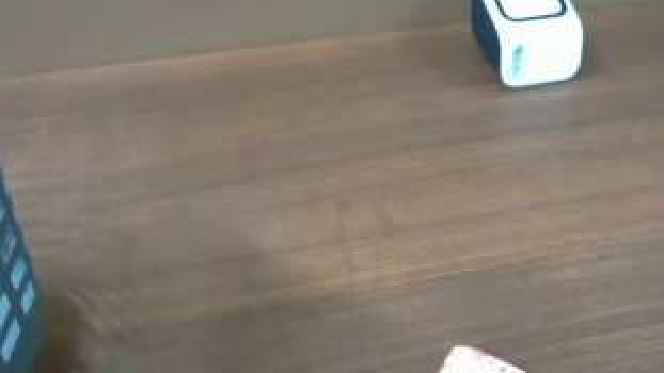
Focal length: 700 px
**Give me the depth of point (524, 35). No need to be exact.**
About 663 mm.

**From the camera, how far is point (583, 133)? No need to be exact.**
About 629 mm.

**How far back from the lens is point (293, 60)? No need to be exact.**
About 762 mm.

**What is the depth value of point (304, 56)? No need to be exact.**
About 768 mm.

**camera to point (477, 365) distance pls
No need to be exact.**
About 412 mm.

